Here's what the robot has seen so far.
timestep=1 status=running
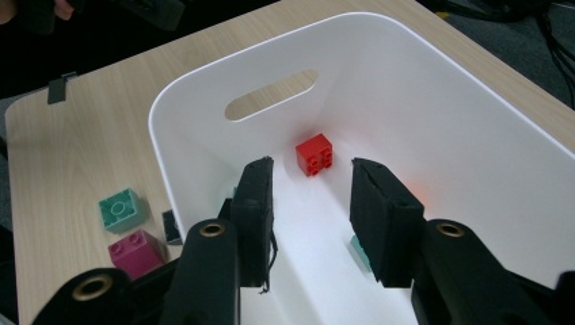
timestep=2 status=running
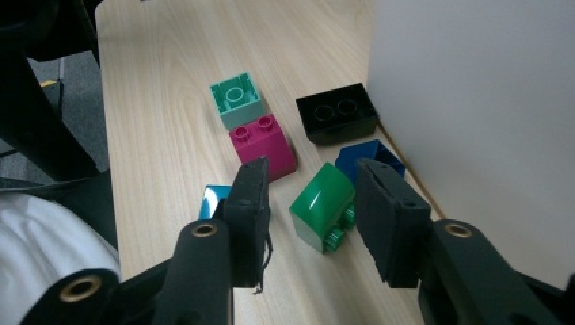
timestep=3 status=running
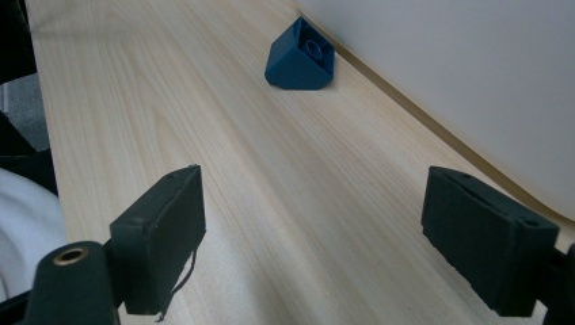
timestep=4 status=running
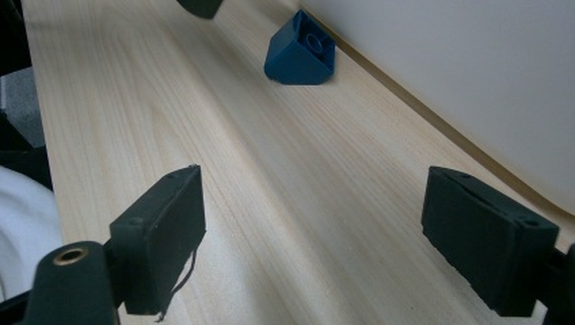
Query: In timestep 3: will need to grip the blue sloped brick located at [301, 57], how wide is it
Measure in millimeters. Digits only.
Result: 42
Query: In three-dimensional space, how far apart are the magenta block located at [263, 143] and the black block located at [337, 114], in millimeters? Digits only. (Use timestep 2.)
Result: 55
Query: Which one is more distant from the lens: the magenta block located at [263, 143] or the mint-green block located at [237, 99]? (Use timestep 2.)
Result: mint-green block
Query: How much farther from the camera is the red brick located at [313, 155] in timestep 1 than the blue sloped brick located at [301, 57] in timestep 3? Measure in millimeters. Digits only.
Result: 112
